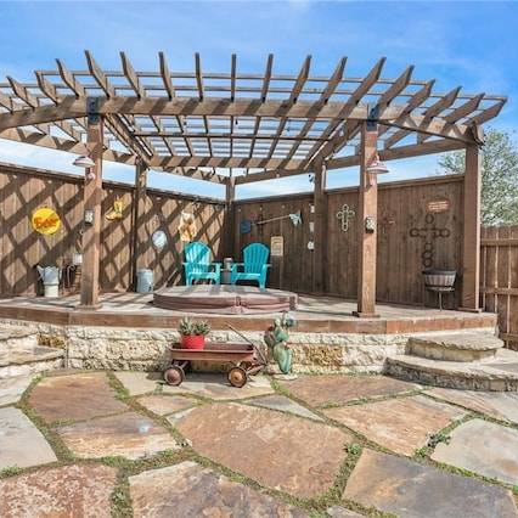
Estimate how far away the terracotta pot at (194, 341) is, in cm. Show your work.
Endpoints: (179, 341), (205, 342)
True span ~ 22.3 cm
Span in the image = sqrt((205 - 179)**2 + (342 - 341)**2) = 26 px
Focal length ~ 390 px
Distance = focal length * true span / span in the image = 390 * 22.3 / 26 = 334.5 cm
